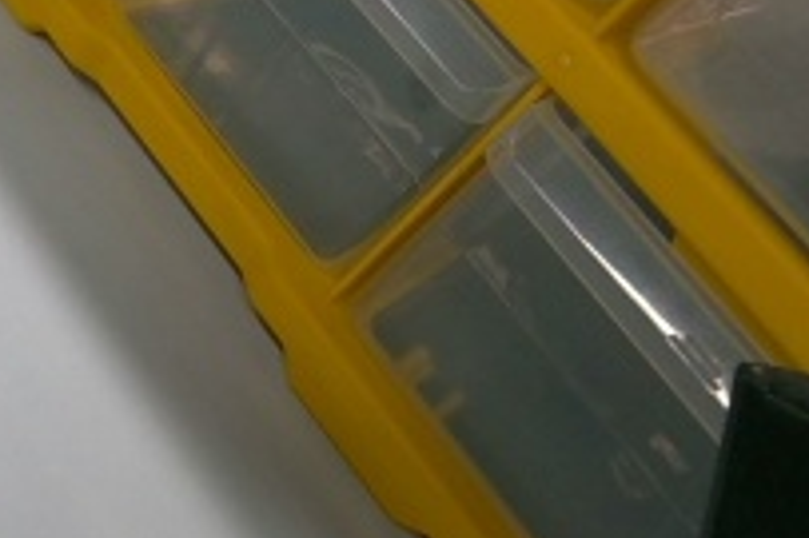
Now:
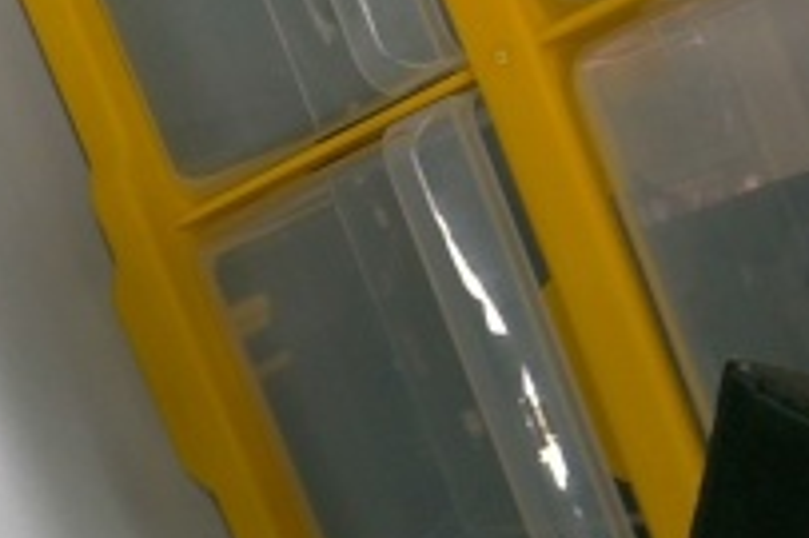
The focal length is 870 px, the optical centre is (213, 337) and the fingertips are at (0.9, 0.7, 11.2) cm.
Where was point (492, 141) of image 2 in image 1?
[583, 132]
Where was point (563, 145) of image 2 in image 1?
[648, 115]
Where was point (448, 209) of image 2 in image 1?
[562, 200]
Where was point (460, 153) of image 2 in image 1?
[559, 151]
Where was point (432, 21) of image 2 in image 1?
[496, 52]
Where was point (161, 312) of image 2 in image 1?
[335, 381]
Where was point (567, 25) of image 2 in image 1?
[613, 16]
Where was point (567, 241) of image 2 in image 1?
[689, 205]
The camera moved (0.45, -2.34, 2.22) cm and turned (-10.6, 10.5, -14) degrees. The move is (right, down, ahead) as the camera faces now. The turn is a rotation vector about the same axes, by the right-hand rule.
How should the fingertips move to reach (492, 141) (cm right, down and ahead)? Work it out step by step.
In image 1: (583, 132)
Lens distortion: small
Without the rotation = (583, 132) rotated by (10.6, -10.5, 14) degrees = (478, 51)
Parallax in y = 51 − 141 = -90 px
Pixels from centre = 51 − 337 = -286 px
Depth = (focal length × move down − pixels from centre × move ahead) / parallax = (870 × (-2.34) − (-286) × 2.22) / (-90) = (-2035.8 − (-634.92)) / (-90) = -1400.88 / (-90) = 15.6 cm
Right of the camera = (x − centre x) × depth / focal length = (492 − 213) × 15.6 / 870 = 5.0 cm
Down from the camera = (y − centre y) × depth / focal length = (141 − 337) × 15.6 / 870 = -3.5 cm
Offset = (right, down, depth) − fingertips = (5.0, -3.5, 15.6) − (0.9, 0.7, 11.2) = (4.1, -4.2, 4.4) cm
Between the fingers? no
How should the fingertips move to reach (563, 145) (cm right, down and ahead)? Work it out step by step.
In image 1: (648, 115)
Lens distortion: small
Without the rotation = (648, 115) rotated by (10.6, -10.5, 14) degrees = (539, 53)
Parallax in y = 53 − 145 = -92 px
Pixels from centre = 53 − 337 = -284 px
Depth = (focal length × move down − pixels from centre × move ahead) / parallax = (870 × (-2.34) − (-284) × 2.22) / (-92) = (-2035.8 − (-630.48)) / (-92) = -1405.32 / (-92) = 15.3 cm
Right of the camera = (x − centre x) × depth / focal length = (563 − 213) × 15.3 / 870 = 6.2 cm
Down from the camera = (y − centre y) × depth / focal length = (145 − 337) × 15.3 / 870 = -3.4 cm
Offset = (right, down, depth) − fingertips = (6.2, -3.4, 15.3) − (0.9, 0.7, 11.2) = (5.3, -4.1, 4.1) cm
Between the fingers? no
